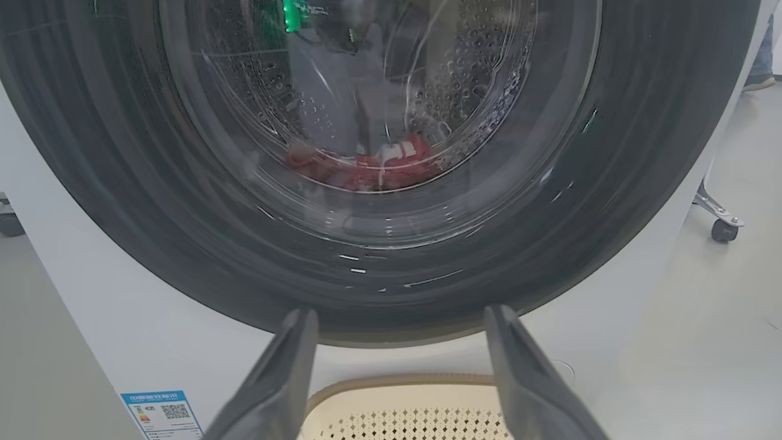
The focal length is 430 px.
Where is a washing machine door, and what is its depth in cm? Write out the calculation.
Position in the image: (96, 155)
Edges: (33, 140), (708, 140)
Size in pixels = 708 - 33 = 675 px
Real size ≈ 43.9 cm
Distance from the camera = focal length * real size / size in pixels = 430 * 43.9 / 675 = 28.0 cm
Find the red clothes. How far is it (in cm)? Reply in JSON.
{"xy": [381, 169], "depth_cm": 41.6}
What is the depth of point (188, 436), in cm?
48.4
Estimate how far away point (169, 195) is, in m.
0.290
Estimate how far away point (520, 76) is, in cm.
34.1
